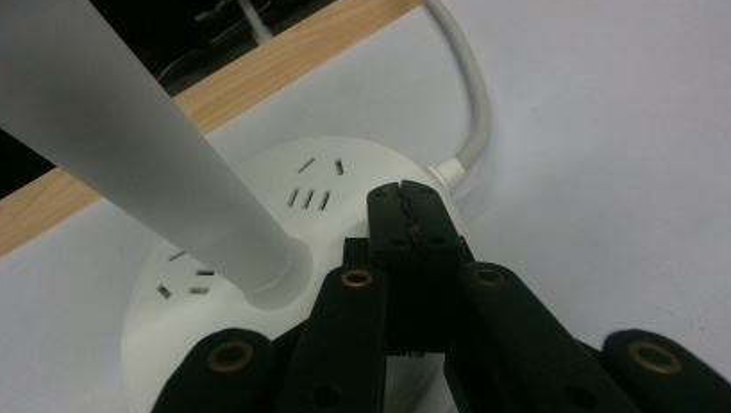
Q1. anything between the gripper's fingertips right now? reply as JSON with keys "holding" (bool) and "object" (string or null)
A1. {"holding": false, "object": null}

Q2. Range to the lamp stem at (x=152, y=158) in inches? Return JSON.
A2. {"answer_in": 2.8}

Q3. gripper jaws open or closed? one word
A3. Closed

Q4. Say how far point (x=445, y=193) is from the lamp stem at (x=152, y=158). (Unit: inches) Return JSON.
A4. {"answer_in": 3.1}

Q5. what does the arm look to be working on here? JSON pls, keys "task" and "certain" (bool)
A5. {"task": "possibly approaching the round white base with power socket slots, maybe to plug something in", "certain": false}

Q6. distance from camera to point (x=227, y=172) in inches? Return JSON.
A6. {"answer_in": 3.4}

